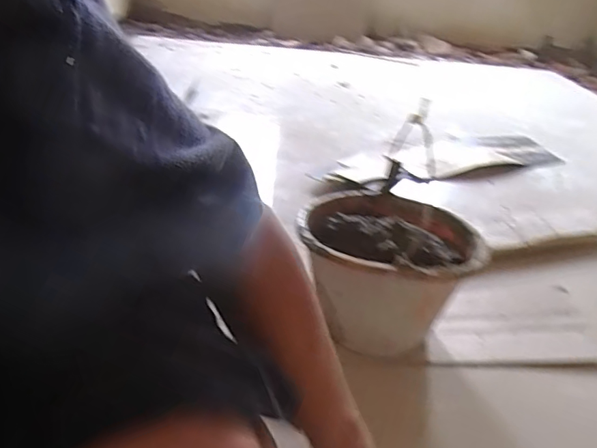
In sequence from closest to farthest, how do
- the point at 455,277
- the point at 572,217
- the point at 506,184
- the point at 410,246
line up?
the point at 455,277 → the point at 410,246 → the point at 572,217 → the point at 506,184

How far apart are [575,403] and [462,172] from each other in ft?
2.734

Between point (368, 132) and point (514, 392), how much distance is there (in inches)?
41.99

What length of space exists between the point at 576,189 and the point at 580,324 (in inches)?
28.46

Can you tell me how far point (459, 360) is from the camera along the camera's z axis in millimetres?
831

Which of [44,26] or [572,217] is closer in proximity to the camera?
[44,26]

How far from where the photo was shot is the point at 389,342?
2.596ft

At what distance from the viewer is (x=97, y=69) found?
0.691 ft

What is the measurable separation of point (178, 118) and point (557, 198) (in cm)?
128.4

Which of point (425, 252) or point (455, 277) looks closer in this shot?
point (455, 277)

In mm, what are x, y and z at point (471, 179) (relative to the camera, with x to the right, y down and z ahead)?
(505, -129, 1490)

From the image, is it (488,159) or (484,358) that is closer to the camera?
(484,358)

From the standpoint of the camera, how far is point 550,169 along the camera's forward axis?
62.94 inches

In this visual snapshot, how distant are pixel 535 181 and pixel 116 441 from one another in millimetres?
1567

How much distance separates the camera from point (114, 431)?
0.628ft

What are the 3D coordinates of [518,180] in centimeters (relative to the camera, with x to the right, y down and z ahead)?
(64.7, -12.8, 150.7)

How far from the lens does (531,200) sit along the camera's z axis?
4.389 feet

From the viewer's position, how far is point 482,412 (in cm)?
76.3

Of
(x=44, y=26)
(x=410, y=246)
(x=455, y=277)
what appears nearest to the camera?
(x=44, y=26)

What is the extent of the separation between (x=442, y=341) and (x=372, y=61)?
206.7cm

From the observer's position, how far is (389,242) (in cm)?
78.5

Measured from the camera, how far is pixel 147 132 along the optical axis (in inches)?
9.63

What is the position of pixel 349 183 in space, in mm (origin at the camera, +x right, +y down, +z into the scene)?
(129, -103, 1279)
